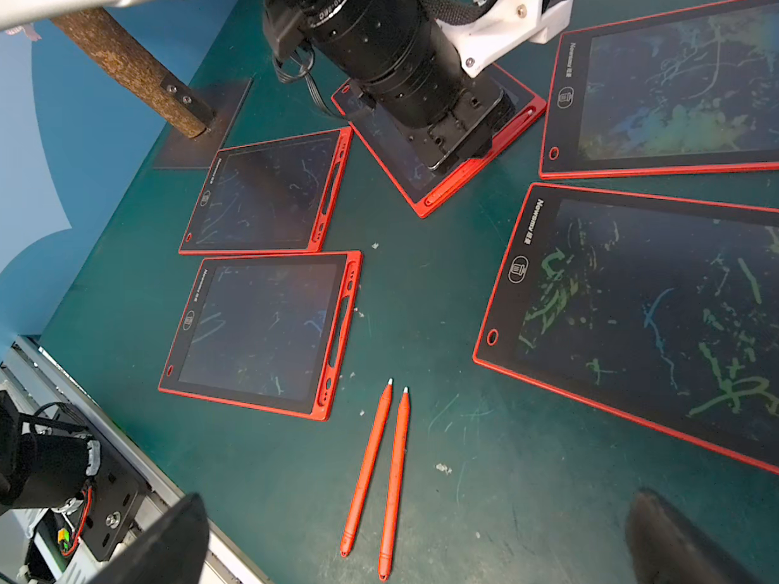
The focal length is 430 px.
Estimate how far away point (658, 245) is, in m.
0.29
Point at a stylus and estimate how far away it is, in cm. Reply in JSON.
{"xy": [388, 395], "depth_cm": 33.6}
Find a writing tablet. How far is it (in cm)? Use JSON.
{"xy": [738, 326], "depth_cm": 25.3}
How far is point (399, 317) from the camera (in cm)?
36.0
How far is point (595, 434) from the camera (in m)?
0.27
